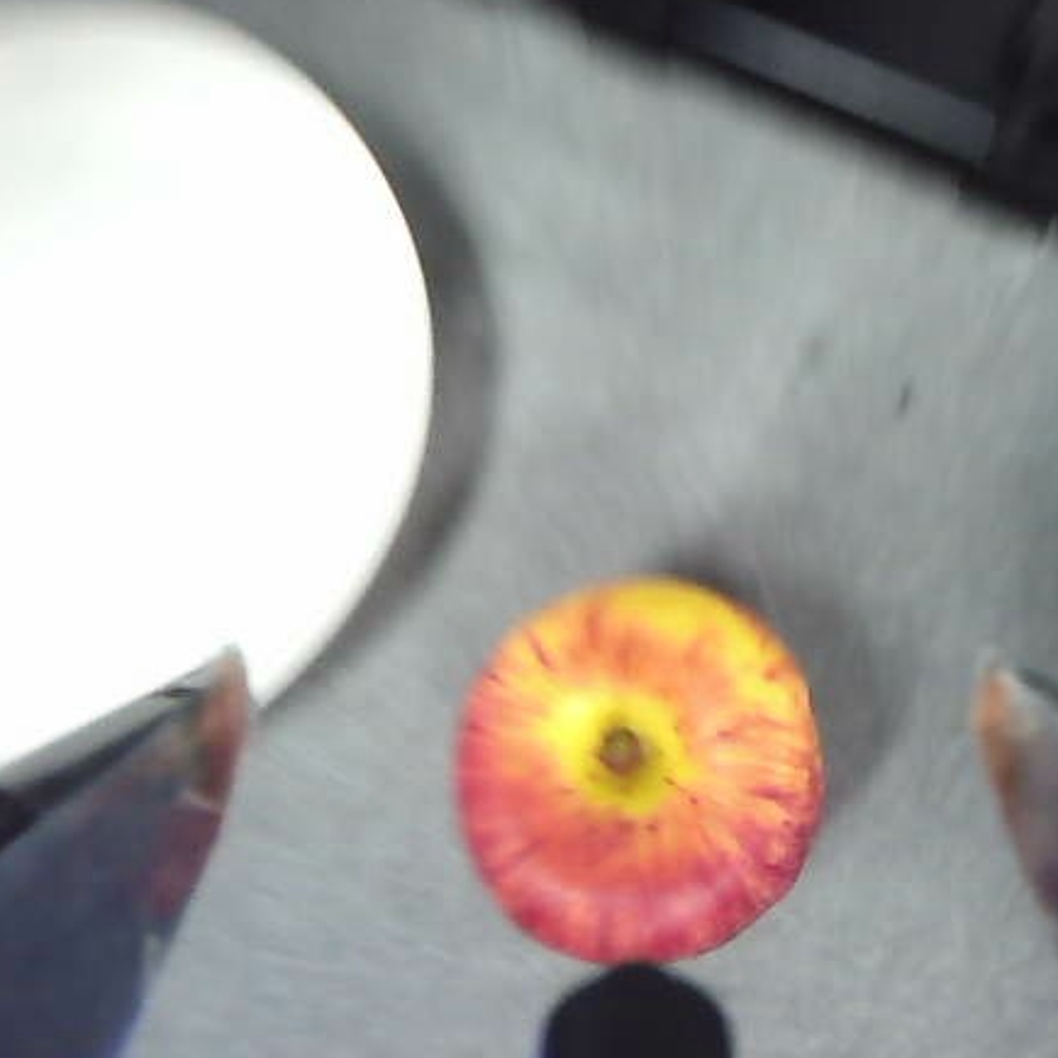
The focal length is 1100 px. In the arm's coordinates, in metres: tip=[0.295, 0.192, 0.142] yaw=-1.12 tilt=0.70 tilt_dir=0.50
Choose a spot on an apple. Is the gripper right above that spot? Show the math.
Apple: pixel (639, 766)
Spot straight below the gripper: (628, 731)
Error right in the picture: about 0.002 m
Error up in the picture: about -0.007 m
Picture right, in the arm's axes = (cos(yaw), sin(yaw)) = (cos(-1.12), sin(-1.12)) = (0.436, -0.900)
Picture up, in the arm's axes = (-sin(yaw), cos(yaw)) = (0.900, 0.436)
Move = error right * picture right + error up * picture up = 0.002 * (0.436, -0.900) + (-0.007) * (0.900, 0.436) = (-0.005, -0.005) m
Goal = tip + move = (0.295, 0.192) + (-0.005, -0.005) = (0.290, 0.187) m
Distance to move = sqrt((-0.005)^2 + (-0.005)^2) = 0.007 m
Lined up (within 0.02 m)? 0.007 < 0.02, so yes
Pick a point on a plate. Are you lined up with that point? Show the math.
Plate: pixel (91, 376)
Spot straight below the gripper: (628, 731)
Error right in the picture: about -0.138 m
Error up in the picture: about 0.092 m
Picture right, in the arm's axes = (cos(yaw), sin(yaw)) = (cos(-1.12), sin(-1.12)) = (0.436, -0.900)
Picture up, in the arm's axes = (-sin(yaw), cos(yaw)) = (0.900, 0.436)
Move = error right * picture right + error up * picture up = -0.138 * (0.436, -0.900) + 0.092 * (0.900, 0.436) = (0.023, 0.164) m
Goal = tip + move = (0.295, 0.192) + (0.023, 0.164) = (0.318, 0.356) m
Distance to move = sqrt(0.023^2 + 0.164^2) = 0.166 m
Lined up (within 0.02 m)? 0.166 >= 0.02, so no
